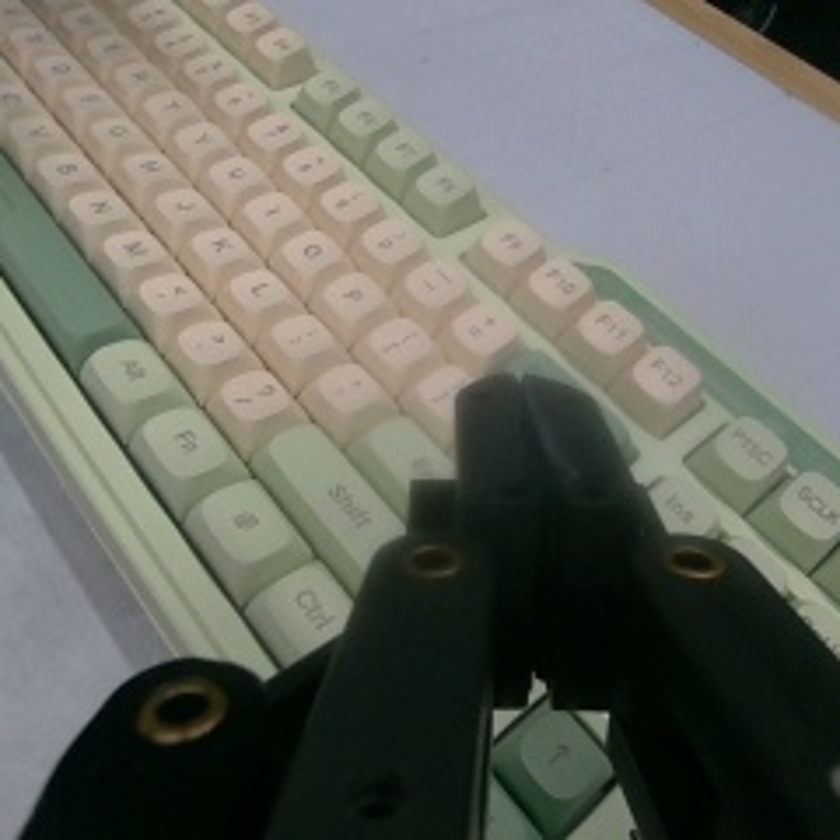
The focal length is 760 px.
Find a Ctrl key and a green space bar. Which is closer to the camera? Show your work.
Ctrl key: pixel (302, 607), depth ≈ 14.3 cm
Green space bar: pixel (78, 316), depth ≈ 17.6 cm
Compare the depths: 14.3 < 17.6
Answer: Ctrl key
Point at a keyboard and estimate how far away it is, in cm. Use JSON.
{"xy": [239, 278], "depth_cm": 19.1}
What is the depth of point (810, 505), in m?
0.170
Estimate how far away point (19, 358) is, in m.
0.176
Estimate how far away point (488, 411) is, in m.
0.100
